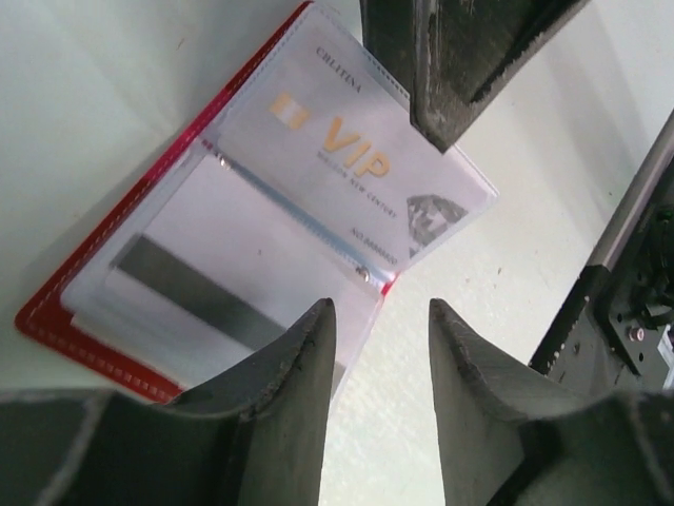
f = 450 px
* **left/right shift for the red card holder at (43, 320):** Left 0.10 meters
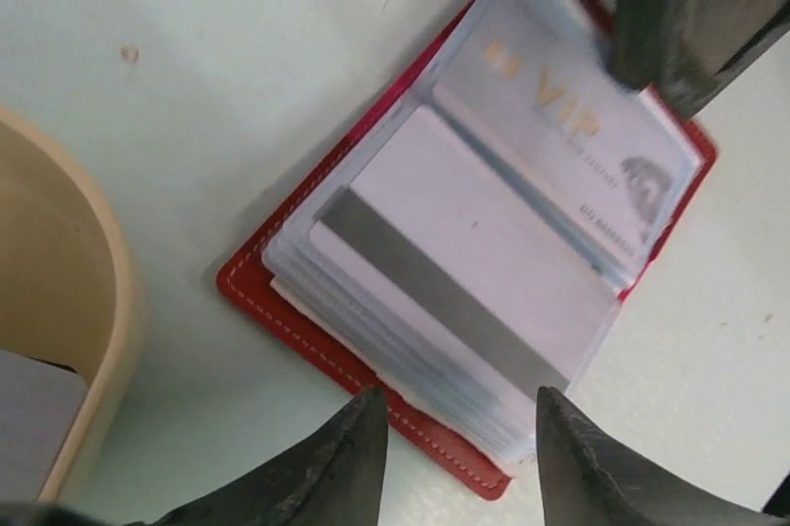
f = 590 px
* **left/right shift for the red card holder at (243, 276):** Left 0.06 meters
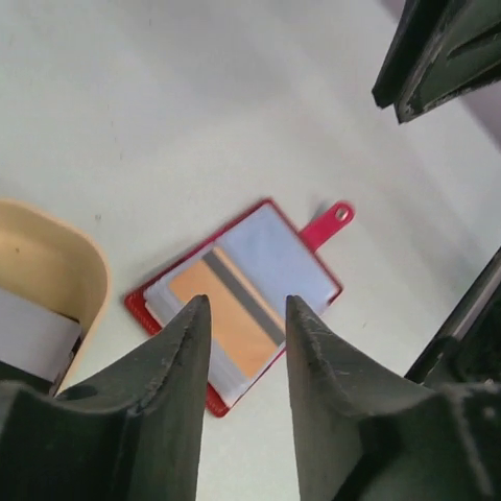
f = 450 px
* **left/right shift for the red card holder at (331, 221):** Right 0.07 meters
